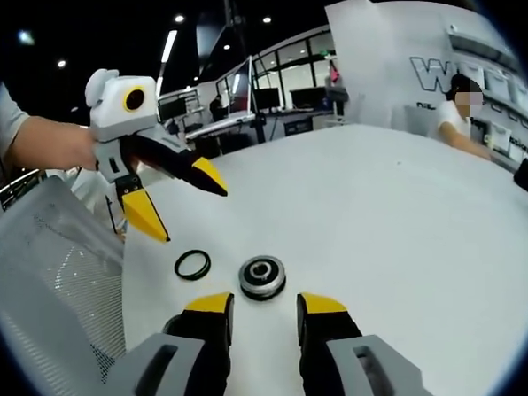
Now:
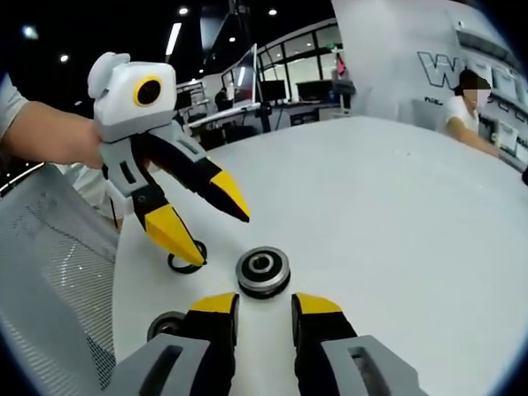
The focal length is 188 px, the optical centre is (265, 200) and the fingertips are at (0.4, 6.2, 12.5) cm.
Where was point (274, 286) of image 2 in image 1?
[272, 289]
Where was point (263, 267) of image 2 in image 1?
[262, 273]
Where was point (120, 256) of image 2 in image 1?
[126, 265]
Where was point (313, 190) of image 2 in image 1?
[306, 200]
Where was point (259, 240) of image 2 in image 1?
[257, 249]
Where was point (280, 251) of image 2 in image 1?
[277, 259]
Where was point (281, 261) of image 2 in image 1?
[277, 268]
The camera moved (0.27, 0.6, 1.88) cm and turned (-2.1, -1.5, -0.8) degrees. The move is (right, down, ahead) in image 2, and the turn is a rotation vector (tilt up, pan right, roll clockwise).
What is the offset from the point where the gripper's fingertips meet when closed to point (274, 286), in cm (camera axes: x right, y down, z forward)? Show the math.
In image 1: (272, 289)
Lens distortion: small
With the camera's turn undone = (272, 289) rotated by (2.1, 1.5, 0.8) degrees = (276, 281)
Disparity in y = 281 − 286 = -5 px, too small to triangulate
Depth by eye ≈ 12.2 cm
Right of the camera ≈ 0.6 cm
Down from the camera ≈ 6.0 cm
From the fingertips = (right, down, depth) − fingertips = (0.6, 6.0, 12.2) − (0.4, 6.2, 12.5) = (0.2, -0.2, -0.3) cm
If I closed now, would that point be between the fingertips? yes
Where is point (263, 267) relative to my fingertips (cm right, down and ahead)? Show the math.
In image 1: (262, 273)
Lens distortion: small
With the camera's turn undone = (262, 273) rotated by (2.1, 1.5, 0.8) degrees = (266, 265)
Disparity in x = 266 − 263 = 3 px, too small to triangulate
Depth by eye ≈ 13.1 cm
Right of the camera ≈ -0.2 cm
Down from the camera ≈ 4.9 cm
From the fingertips = (right, down, depth) − fingertips = (-0.2, 4.9, 13.1) − (0.4, 6.2, 12.5) = (-0.6, -1.3, 0.6) cm
If I closed now, would that point be between the fingertips? maybe
